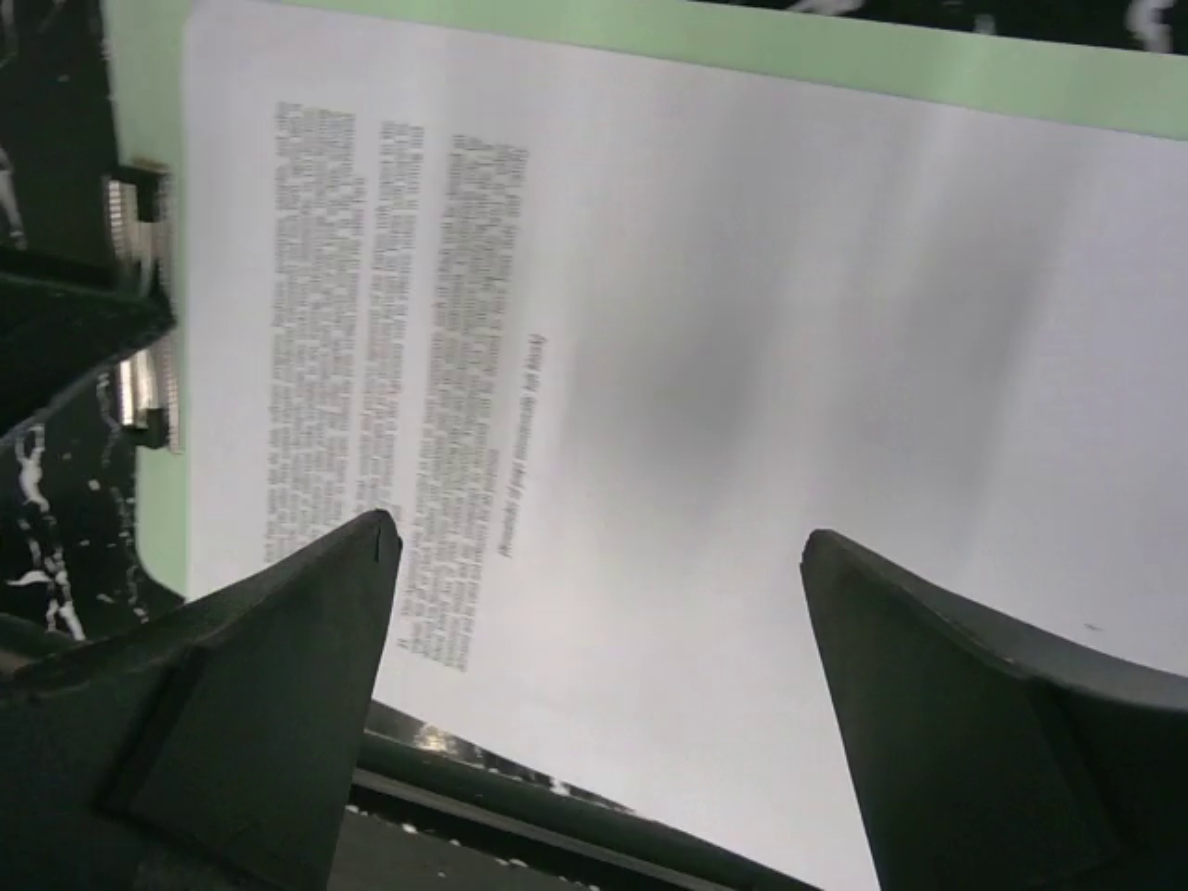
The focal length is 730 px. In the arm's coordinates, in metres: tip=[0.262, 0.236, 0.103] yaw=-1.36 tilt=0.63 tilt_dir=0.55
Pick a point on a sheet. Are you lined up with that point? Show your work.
Sheet: at (624, 320)
Where the gripper would land if lowered straight down: (663, 434)
Error right in the image ≈ -0.013 m
Error up in the image ≈ 0.036 m
Image right, in the arm's axes = (cos(yaw), sin(yaw)) = (cos(-1.36), sin(-1.36)) = (0.209, -0.978)
Image up, in the arm's axes = (-sin(yaw), cos(yaw)) = (0.978, 0.209)
Move = error right · image right + error up · image up = -0.013 · (0.209, -0.978) + 0.036 · (0.978, 0.209) = (0.032, 0.020) m
Goal = tip + move = (0.262, 0.236) + (0.032, 0.020) = (0.294, 0.256) m
Distance to move = √(0.032² + 0.020²) = 0.038 m
Lined up (within 0.02 m)? 0.038 ≥ 0.02, so no
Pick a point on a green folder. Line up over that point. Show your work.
Green folder: at (1073, 84)
Where the gripper would land if lowered straight down: (663, 434)
Error right in the image ≈ 0.105 m
Error up in the image ≈ 0.097 m
Image right, in the arm's axes = (cos(yaw), sin(yaw)) = (cos(-1.36), sin(-1.36)) = (0.209, -0.978)
Image up, in the arm's axes = (-sin(yaw), cos(yaw)) = (0.978, 0.209)
Move = error right · image right + error up · image up = 0.105 · (0.209, -0.978) + 0.097 · (0.978, 0.209) = (0.117, -0.082) m
Goal = tip + move = (0.262, 0.236) + (0.117, -0.082) = (0.379, 0.154) m
Distance to move = √(0.117² + (-0.082)²) = 0.143 m
Lined up already (within 0.02 m)? 0.143 ≥ 0.02, so no
